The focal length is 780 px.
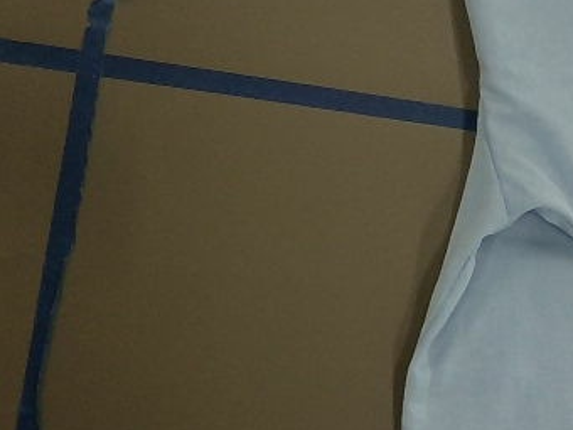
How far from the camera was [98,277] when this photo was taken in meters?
0.316

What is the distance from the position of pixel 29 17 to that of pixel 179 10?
0.061m

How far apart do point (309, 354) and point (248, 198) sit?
0.069 metres

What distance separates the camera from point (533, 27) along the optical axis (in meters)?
0.363

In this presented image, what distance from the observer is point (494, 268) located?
33.9 cm

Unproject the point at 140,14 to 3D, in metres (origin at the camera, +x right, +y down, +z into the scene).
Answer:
(-0.062, -0.086, 0.336)

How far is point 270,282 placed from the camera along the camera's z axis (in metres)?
0.326

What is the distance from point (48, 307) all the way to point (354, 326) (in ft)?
0.397

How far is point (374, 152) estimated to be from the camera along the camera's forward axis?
1.124 feet

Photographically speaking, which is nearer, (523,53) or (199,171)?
(199,171)

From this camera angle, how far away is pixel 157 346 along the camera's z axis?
0.315 meters

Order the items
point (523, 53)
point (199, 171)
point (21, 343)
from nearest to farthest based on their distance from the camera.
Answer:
point (21, 343) → point (199, 171) → point (523, 53)

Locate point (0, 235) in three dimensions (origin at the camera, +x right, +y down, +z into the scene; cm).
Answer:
(-10.9, 0.7, 31.2)

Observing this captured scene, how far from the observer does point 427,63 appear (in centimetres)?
35.5

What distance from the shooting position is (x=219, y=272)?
0.323 metres

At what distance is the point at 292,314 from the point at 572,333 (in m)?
0.125

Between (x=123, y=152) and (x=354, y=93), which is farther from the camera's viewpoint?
(x=354, y=93)

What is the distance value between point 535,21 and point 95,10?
202mm

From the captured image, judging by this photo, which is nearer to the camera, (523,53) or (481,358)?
(481,358)

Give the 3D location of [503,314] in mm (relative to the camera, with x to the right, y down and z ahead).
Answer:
(94, 43, 337)

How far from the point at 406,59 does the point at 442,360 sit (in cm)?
13.4

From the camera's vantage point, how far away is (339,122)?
1.121 ft

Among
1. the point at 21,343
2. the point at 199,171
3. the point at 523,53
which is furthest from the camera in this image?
the point at 523,53
